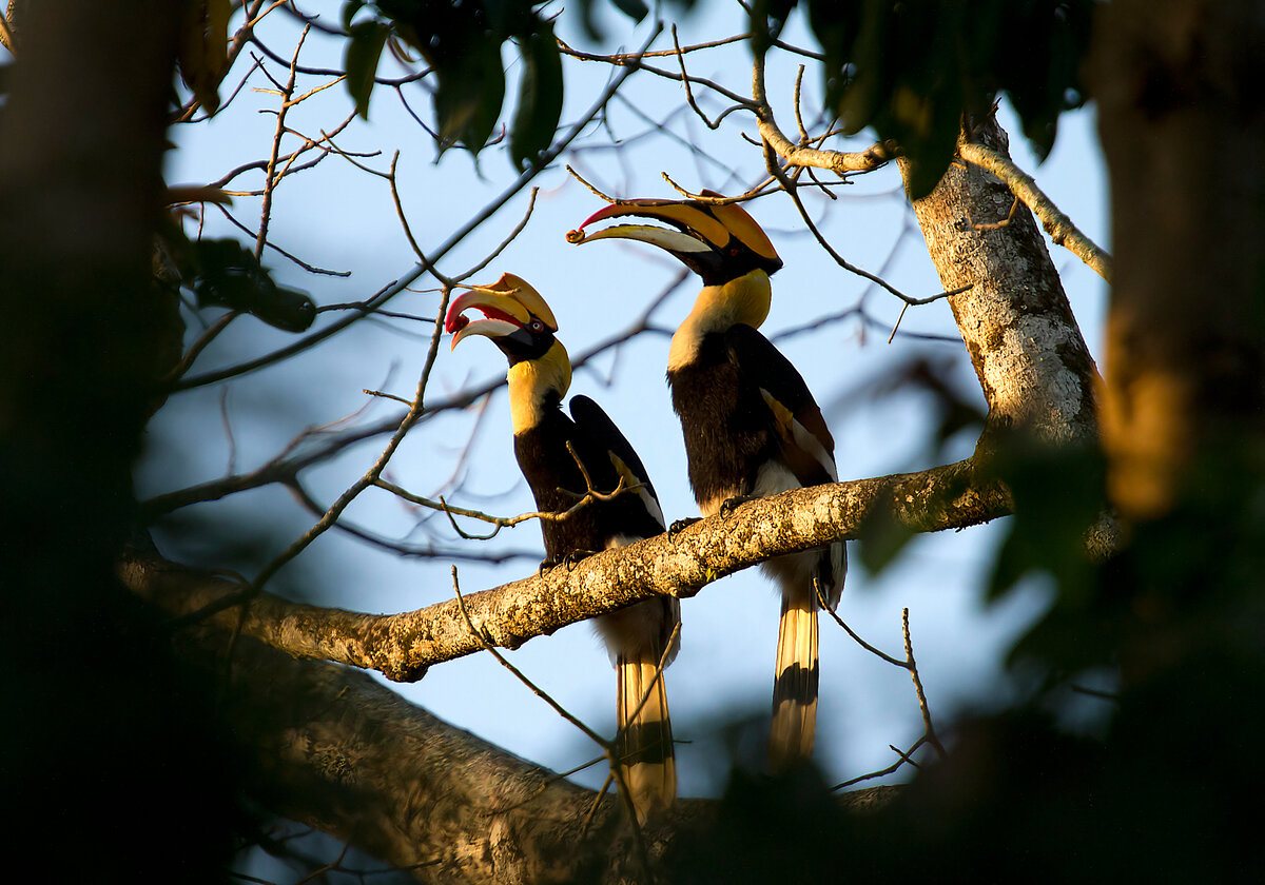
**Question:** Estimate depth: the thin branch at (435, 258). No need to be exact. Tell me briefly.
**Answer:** The thin branch at (435, 258) sits 242 cm from the camera.

